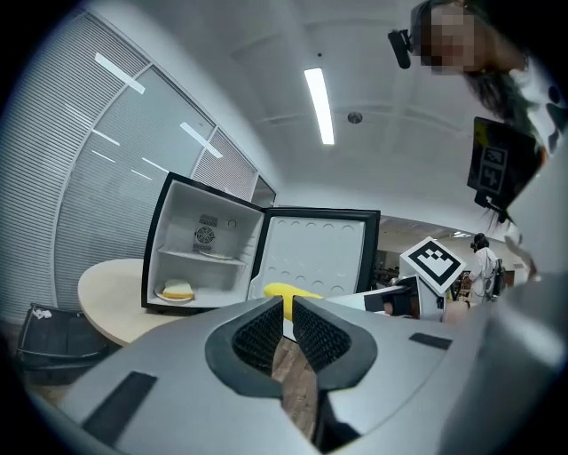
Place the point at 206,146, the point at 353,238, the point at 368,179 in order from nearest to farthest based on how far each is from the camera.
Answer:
1. the point at 353,238
2. the point at 206,146
3. the point at 368,179

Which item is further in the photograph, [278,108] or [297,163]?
[297,163]

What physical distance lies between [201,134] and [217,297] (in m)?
1.758

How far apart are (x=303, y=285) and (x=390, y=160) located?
3.512m

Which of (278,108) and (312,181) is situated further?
(312,181)

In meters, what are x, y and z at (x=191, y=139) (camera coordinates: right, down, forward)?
(-1.062, -0.998, 1.172)

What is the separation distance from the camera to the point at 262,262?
491mm

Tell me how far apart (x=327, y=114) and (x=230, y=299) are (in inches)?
86.12

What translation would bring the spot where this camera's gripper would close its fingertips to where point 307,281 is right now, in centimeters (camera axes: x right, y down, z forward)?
(6.2, 11.4, 29.2)

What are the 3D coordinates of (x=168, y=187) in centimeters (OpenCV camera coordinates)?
(-37.7, -12.9, 34.2)

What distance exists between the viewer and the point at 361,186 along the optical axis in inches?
101.04

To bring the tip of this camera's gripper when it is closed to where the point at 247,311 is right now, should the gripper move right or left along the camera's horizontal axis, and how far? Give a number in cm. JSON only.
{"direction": "left", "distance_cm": 3.3}

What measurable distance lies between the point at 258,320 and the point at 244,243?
0.585 metres

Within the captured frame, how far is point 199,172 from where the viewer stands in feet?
4.508

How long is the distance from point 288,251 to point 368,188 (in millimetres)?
2834

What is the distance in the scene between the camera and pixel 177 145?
1050 mm

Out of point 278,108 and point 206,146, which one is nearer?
point 206,146

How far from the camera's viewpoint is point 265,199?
10.055 feet

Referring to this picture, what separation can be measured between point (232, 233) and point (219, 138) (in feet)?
5.311

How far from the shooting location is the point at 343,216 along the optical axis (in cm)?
38.4

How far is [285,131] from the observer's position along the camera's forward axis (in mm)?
2498

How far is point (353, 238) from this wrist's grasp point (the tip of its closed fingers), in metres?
0.311

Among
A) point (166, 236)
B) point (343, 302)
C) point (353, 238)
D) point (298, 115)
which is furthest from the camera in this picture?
point (298, 115)

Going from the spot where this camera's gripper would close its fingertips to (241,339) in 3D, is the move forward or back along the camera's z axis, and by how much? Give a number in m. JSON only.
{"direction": "back", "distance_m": 0.052}

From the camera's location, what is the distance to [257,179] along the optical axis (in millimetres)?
2449

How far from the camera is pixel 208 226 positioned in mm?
608

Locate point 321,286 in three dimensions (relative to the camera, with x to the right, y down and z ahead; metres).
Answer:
(0.109, 0.176, 0.375)
